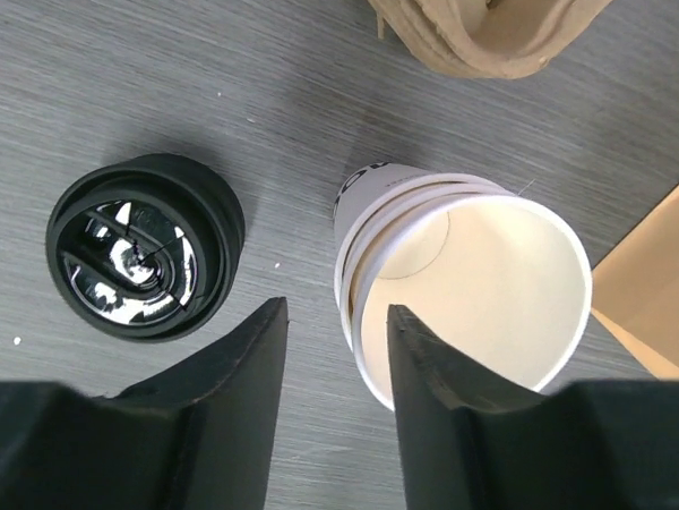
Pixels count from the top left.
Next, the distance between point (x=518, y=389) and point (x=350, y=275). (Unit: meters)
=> 0.087 meters
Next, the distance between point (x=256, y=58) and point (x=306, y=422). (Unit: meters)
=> 0.256 meters
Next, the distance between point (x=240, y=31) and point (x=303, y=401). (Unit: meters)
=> 0.250 meters
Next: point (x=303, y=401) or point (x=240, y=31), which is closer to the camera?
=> point (x=240, y=31)
